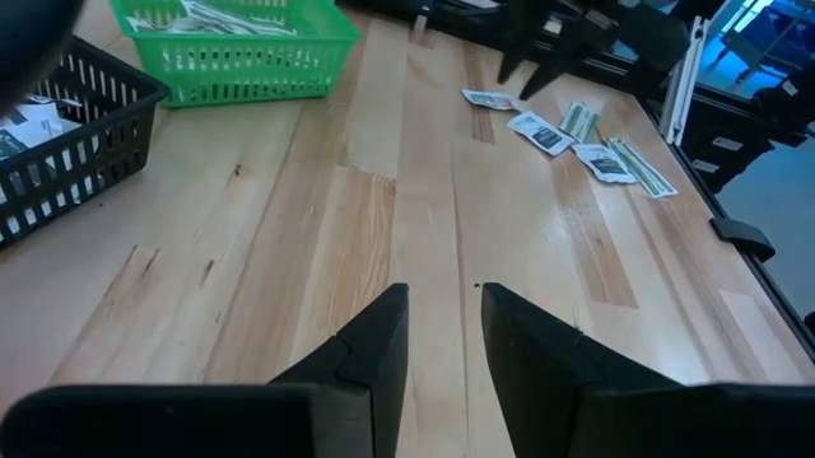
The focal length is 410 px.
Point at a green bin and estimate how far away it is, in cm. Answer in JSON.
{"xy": [219, 69], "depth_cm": 27.5}
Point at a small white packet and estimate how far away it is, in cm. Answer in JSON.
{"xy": [527, 122], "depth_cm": 41.6}
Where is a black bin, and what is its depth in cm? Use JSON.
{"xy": [57, 173], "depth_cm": 18.3}
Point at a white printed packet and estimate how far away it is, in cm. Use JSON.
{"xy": [581, 120], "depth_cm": 45.6}
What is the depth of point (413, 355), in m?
0.213
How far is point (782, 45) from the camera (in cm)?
335.5
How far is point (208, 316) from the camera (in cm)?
19.5
